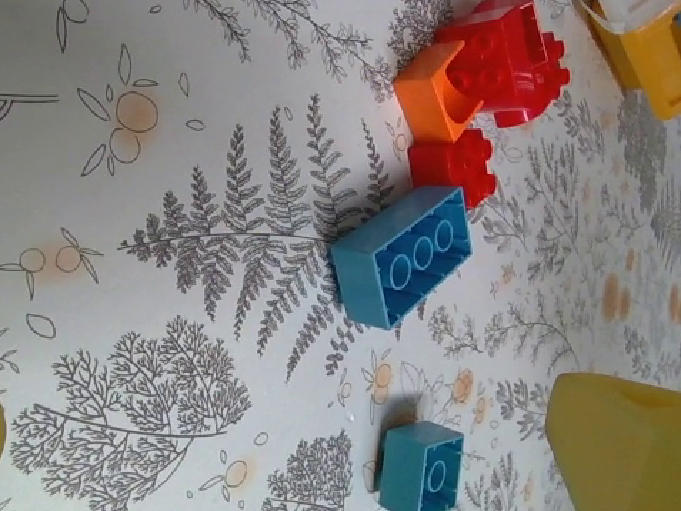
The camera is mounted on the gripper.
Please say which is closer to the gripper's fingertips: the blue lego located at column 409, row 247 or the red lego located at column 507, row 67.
blue lego
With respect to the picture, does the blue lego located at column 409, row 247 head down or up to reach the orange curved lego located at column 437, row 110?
up
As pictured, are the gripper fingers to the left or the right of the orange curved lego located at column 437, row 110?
left
